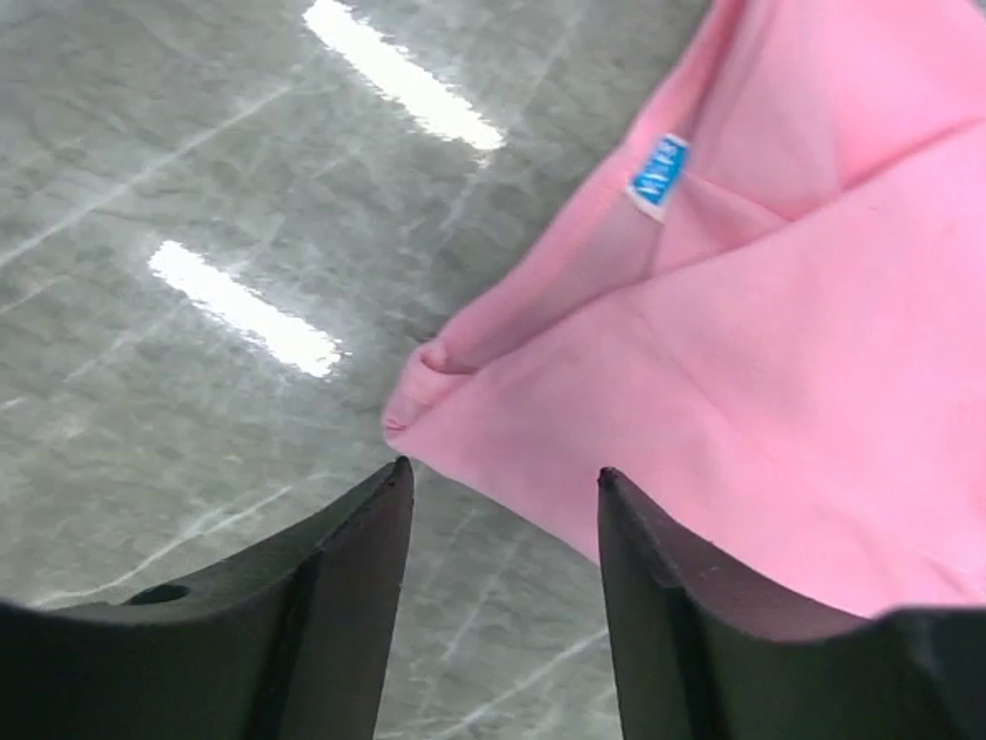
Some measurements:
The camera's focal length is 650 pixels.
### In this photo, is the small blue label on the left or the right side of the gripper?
Right.

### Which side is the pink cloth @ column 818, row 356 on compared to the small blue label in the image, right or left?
Right.

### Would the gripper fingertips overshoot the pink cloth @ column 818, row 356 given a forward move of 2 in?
No.

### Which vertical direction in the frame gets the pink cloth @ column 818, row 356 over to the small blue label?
Up.

